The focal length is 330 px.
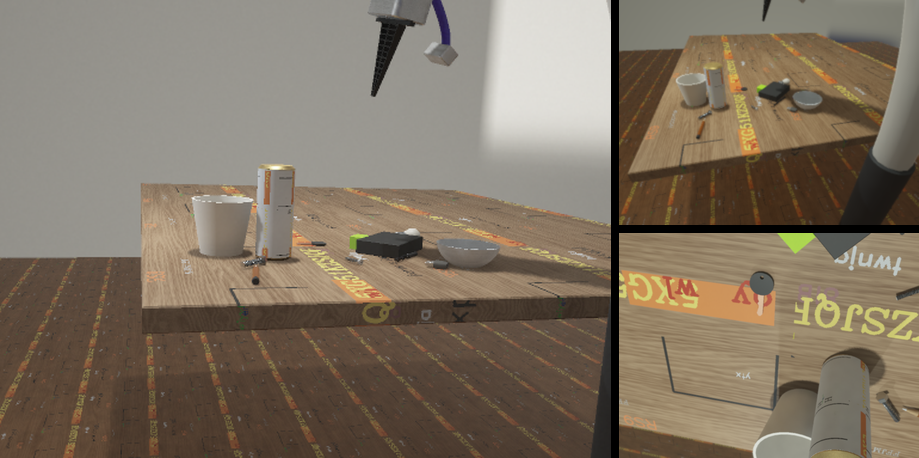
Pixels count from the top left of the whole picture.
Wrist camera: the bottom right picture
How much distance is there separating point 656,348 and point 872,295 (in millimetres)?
267

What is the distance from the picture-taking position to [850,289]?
12.45 inches

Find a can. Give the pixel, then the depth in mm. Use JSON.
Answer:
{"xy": [843, 411], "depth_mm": 291}

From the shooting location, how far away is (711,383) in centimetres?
43.6

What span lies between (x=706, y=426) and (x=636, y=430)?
194.4 centimetres

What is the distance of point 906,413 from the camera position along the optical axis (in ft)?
1.286

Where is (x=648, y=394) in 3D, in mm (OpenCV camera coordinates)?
(-171, 70, 477)

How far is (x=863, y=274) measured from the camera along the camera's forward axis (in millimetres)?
305

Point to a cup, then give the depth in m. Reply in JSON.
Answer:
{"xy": [789, 421], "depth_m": 0.352}

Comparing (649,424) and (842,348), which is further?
(649,424)

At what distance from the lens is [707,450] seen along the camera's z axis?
2176 mm

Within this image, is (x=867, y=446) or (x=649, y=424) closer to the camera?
(x=867, y=446)

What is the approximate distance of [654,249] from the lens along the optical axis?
33.8cm

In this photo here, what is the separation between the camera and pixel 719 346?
39.5cm

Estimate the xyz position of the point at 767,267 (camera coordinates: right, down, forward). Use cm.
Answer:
(-0.1, -7.6, 32.2)

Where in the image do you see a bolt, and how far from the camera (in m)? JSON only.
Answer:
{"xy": [914, 292], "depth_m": 0.297}

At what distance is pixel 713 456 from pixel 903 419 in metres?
1.987

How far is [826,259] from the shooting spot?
11.98 inches

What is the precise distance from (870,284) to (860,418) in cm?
12.4

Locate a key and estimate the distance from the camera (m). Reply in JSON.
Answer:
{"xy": [761, 287], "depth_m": 0.332}
